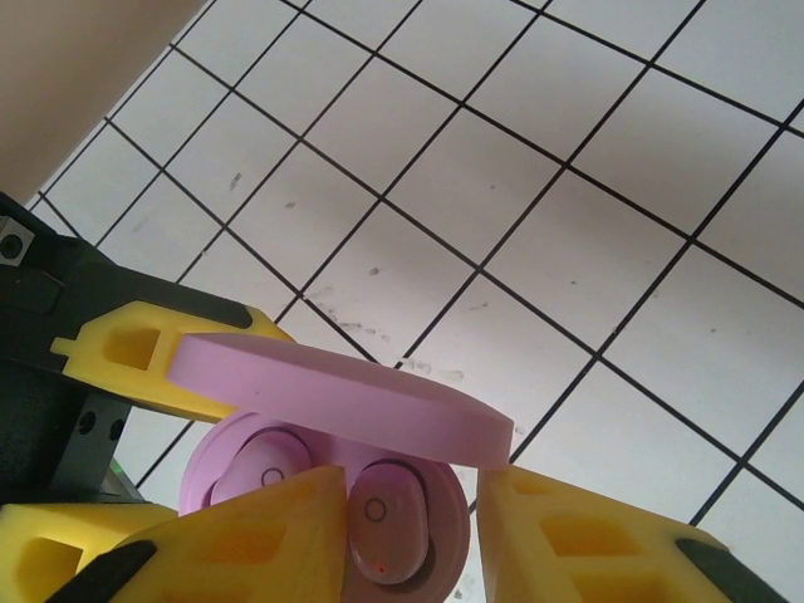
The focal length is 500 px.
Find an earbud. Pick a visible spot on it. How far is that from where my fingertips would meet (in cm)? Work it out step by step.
Where the fingertips would meet: pixel (412, 489), depth ≈ 9.3 cm
Earbud: pixel (386, 509), depth ≈ 8.7 cm
Forward = object depth - fingertip depth = 8.7 - 9.3 = -0.6 cm
Right of the fingertips ≈ -0.5 cm
Down from the fingertips ≈ 0.1 cm
Total distance = √(forward² + right² + down²) = √((-0.6)² + (-0.5)² + 0.1²) = 0.8 cm
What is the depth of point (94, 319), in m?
0.104
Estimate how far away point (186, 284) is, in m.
0.422
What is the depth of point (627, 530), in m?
0.065
